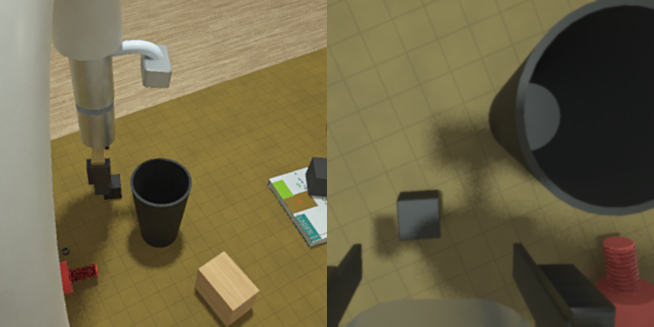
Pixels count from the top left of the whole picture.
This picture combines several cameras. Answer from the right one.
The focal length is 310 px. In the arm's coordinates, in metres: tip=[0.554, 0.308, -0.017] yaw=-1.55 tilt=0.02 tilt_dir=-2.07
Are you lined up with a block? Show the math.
Block: at (418, 215)
Spot straight below the gripper: (436, 233)
Error right in the picture ≈ -0.012 m
Error up in the picture ≈ 0.012 m
Picture right, in the arm's axes = (cos(yaw), sin(yaw)) = (cos(-1.55), sin(-1.55)) = (0.021, -1.000)
Picture up, in the arm's axes = (-sin(yaw), cos(yaw)) = (1.000, 0.021)
Move = error right × picture right + error up × picture up = -0.012 × (0.021, -1.000) + 0.012 × (1.000, 0.021) = (0.012, 0.012) m
Goal = tip + move = (0.554, 0.308) + (0.012, 0.012) = (0.566, 0.320) m
Length of the move = √(0.012² + 0.012²) = 0.017 m
Lined up (within 0.02 m)? 0.017 < 0.02, so yes
